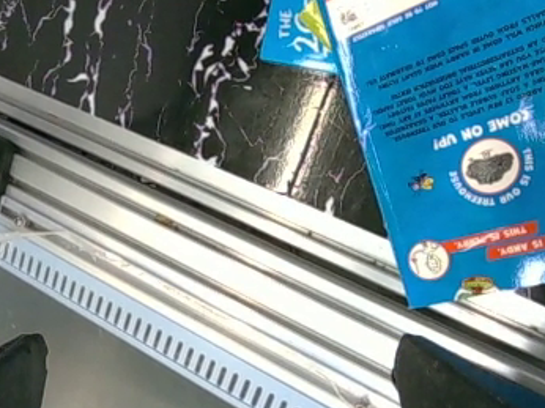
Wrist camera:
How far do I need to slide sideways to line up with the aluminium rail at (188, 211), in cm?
left 2.7 centimeters

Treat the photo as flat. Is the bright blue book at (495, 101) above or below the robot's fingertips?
above

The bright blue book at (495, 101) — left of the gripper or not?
nope

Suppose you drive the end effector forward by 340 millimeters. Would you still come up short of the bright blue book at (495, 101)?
nope

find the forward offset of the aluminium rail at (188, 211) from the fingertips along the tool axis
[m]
0.274 meters

